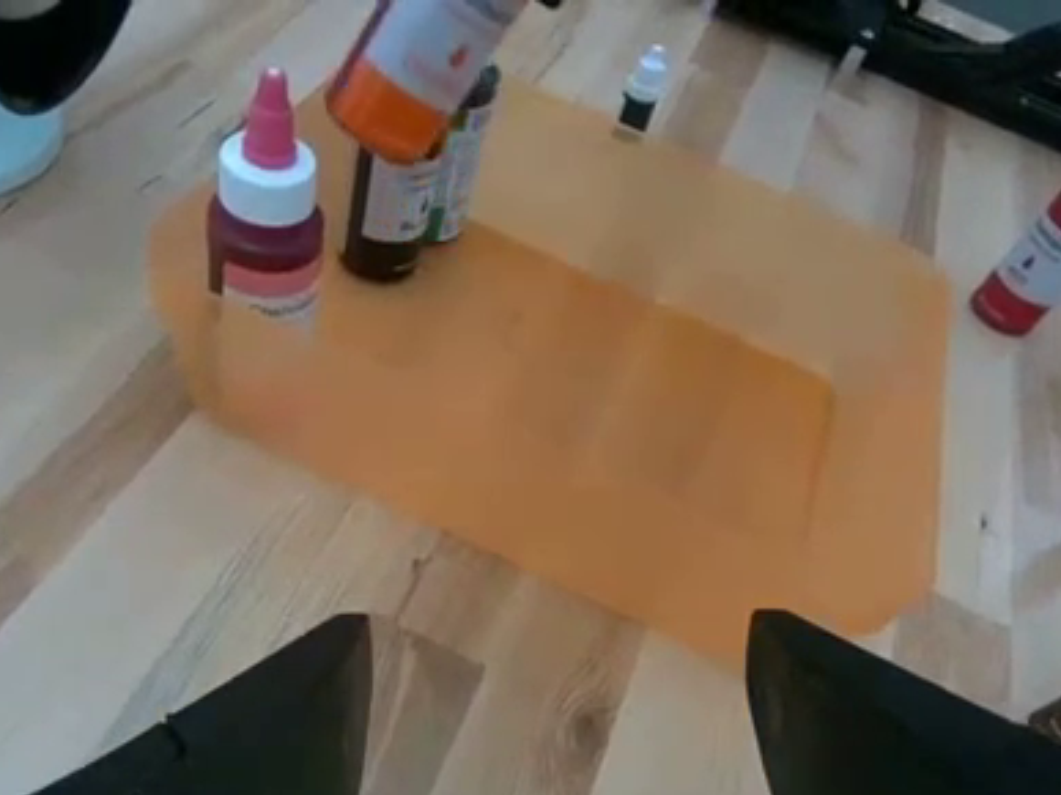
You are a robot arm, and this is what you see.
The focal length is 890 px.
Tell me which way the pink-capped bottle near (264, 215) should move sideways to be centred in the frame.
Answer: right
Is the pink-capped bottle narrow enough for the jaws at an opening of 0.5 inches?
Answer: no
